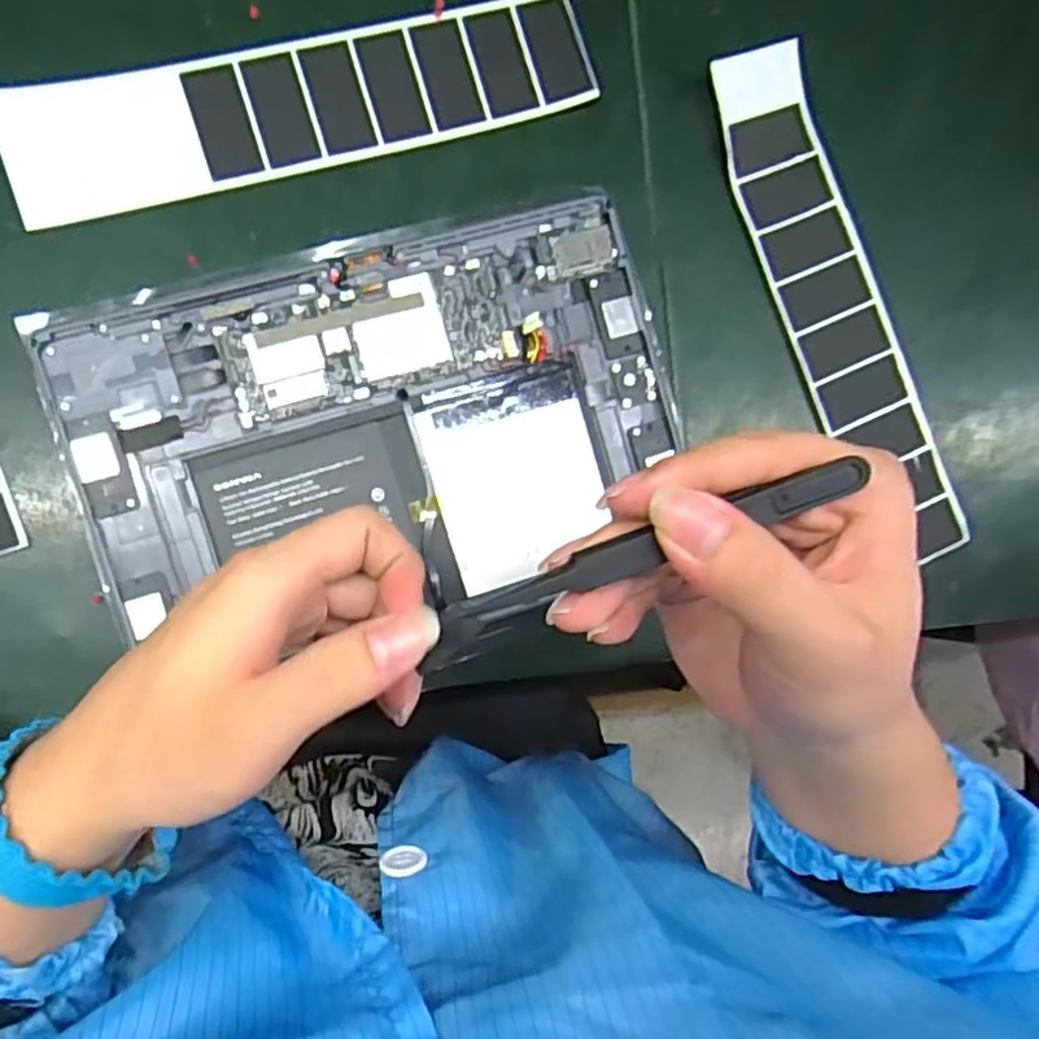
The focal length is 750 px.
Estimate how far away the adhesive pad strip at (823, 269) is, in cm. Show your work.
Edge pixels: (745, 50), (925, 563)
Actual size ≈ 28.1 cm
Size in pixels = √((925 − 745)² + (563 − 50)²) = 544 px
Distance = focal length × actual size / size in pixels = 750 × 28.1 / 544 = 38.7 cm
